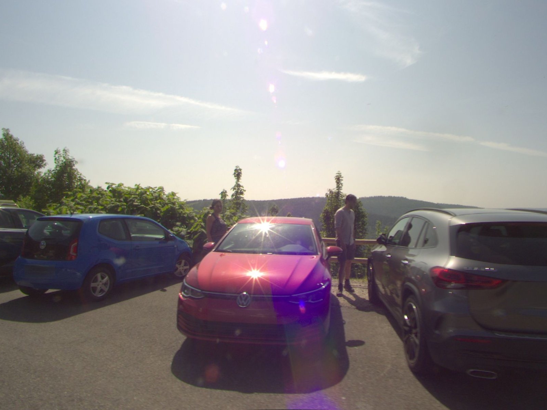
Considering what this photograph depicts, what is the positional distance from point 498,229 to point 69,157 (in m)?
21.6

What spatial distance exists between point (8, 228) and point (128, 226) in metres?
2.64

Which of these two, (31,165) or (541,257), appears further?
(31,165)

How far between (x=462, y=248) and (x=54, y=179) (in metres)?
21.1

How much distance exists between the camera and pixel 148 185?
11881 millimetres

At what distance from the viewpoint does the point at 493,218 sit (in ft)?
9.78

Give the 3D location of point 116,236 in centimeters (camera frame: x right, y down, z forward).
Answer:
(-303, 58, 662)

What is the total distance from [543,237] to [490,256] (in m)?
0.43

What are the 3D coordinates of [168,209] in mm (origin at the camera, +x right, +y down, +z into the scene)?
(-3205, 144, 10423)

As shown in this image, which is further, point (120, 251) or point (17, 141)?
point (17, 141)

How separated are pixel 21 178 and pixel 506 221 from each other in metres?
33.9

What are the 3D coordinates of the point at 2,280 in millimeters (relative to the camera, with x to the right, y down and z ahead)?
(-5960, 1602, 7641)

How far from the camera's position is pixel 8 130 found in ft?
98.2

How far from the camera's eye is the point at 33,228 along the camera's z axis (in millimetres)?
6103

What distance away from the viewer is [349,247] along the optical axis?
652 centimetres

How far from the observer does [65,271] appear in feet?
18.1

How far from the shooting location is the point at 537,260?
2591 millimetres

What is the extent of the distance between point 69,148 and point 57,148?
1.83 feet

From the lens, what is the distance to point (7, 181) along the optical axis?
2758 cm

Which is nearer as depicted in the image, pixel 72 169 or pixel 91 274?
pixel 91 274

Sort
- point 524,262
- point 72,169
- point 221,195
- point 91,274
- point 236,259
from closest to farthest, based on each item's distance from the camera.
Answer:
point 524,262 < point 236,259 < point 91,274 < point 221,195 < point 72,169

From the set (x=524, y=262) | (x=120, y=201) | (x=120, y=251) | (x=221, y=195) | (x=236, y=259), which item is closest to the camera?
(x=524, y=262)

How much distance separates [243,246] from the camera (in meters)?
5.81
